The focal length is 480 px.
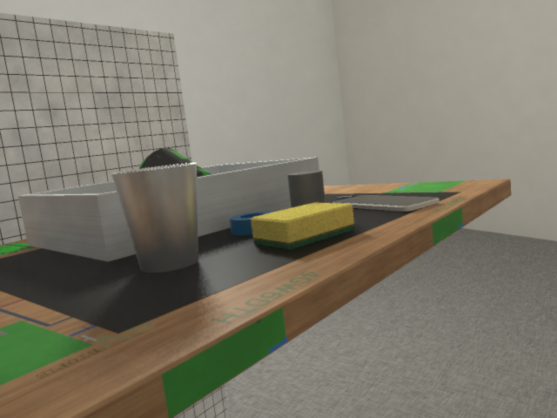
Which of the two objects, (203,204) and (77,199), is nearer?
(77,199)

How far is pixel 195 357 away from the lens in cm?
26.6

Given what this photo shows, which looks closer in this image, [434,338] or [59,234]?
[59,234]

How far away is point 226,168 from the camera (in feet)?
3.078

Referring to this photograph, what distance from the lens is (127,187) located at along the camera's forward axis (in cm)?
43.5

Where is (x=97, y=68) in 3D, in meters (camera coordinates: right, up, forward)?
(-0.416, 0.322, 1.092)

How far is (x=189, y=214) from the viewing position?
0.456 m

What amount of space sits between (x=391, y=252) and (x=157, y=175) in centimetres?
23.0

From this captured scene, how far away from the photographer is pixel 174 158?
0.665 m

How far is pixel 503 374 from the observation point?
151.8 cm

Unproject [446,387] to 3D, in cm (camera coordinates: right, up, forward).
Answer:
(52.2, -55.7, 148.4)

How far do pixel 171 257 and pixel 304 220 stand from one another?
0.451ft

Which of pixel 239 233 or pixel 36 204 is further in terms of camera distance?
pixel 36 204

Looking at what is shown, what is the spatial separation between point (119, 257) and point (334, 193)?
0.456m

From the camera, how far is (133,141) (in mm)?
1166

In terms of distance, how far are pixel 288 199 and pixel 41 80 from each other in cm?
62.7

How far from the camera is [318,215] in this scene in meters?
0.499
